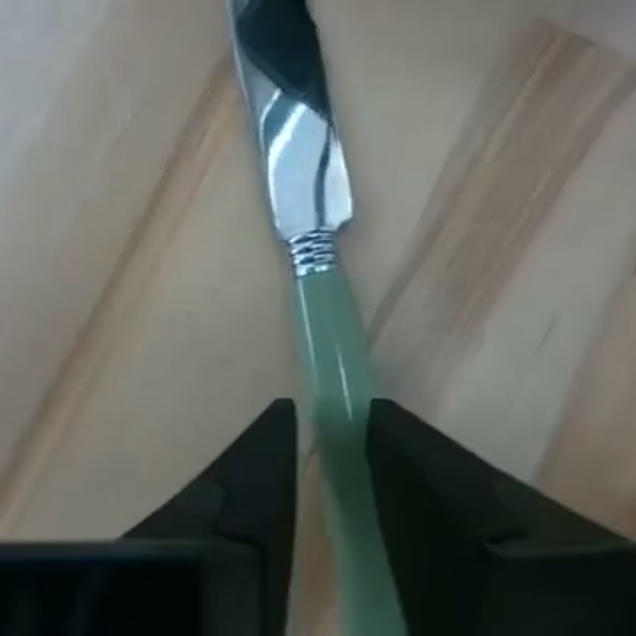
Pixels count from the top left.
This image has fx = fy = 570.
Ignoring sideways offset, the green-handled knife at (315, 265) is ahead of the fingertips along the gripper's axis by 22 mm.
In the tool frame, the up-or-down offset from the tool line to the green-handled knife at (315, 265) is 25 mm up.
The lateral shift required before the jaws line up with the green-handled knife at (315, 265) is 3 mm left.
